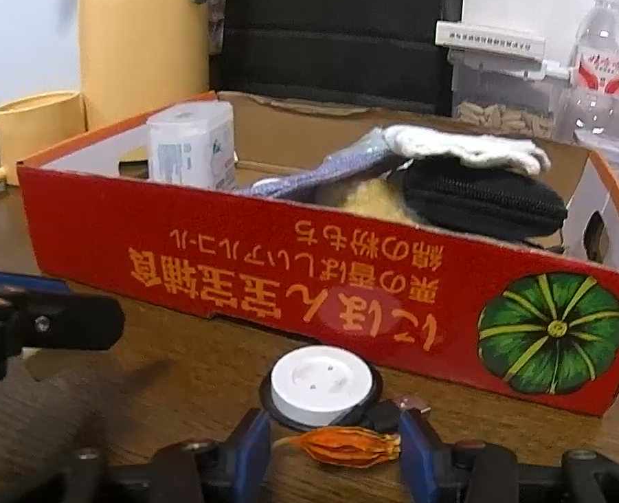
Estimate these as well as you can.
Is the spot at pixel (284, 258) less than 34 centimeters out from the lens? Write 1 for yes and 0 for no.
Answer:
1
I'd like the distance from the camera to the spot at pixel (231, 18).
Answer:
~55.4 centimeters.
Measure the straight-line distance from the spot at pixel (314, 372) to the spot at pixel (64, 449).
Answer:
~10.7 centimeters.
